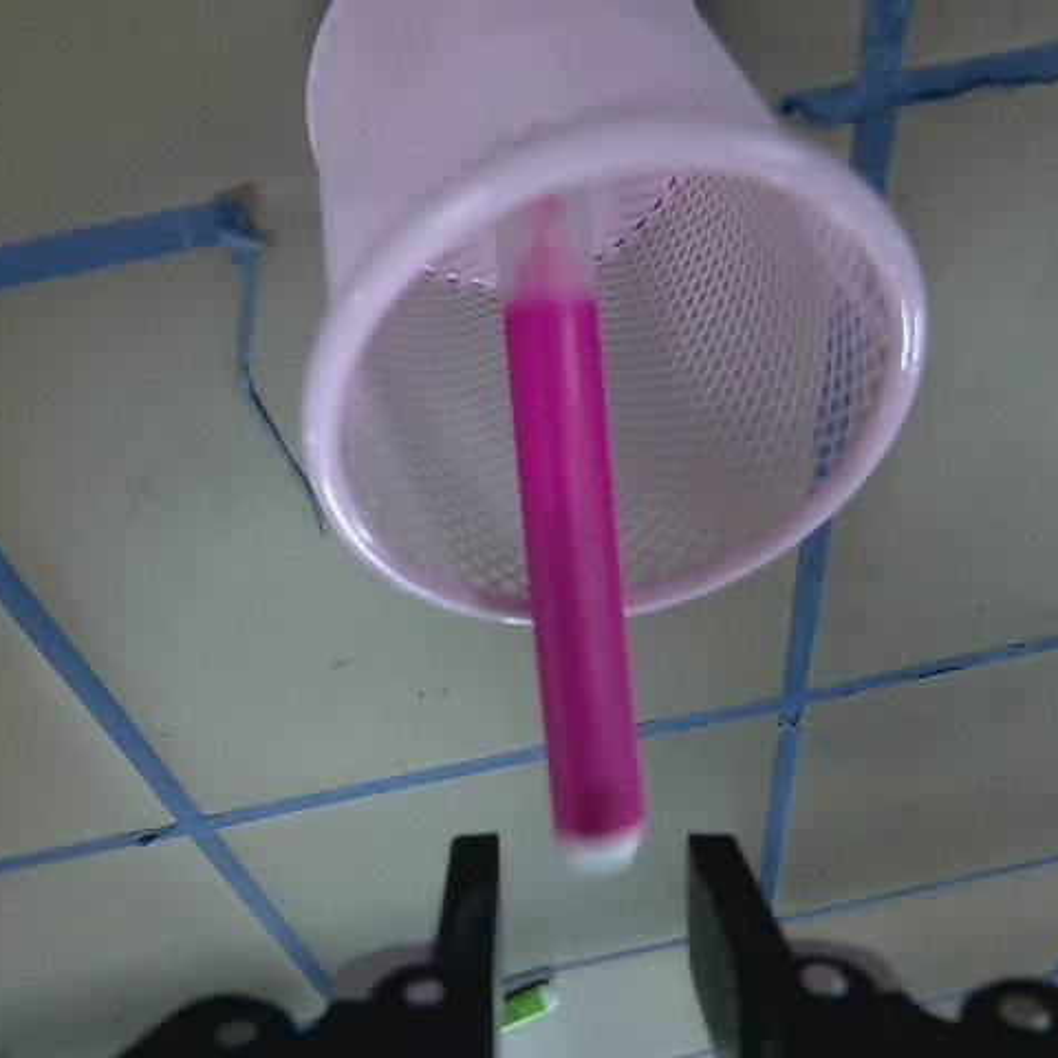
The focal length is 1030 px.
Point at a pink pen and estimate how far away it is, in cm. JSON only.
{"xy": [569, 530], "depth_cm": 13.4}
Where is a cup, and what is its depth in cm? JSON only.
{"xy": [470, 157], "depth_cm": 12.2}
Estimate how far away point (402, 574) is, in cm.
16.0
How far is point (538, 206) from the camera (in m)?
0.122
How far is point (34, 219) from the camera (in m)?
0.212
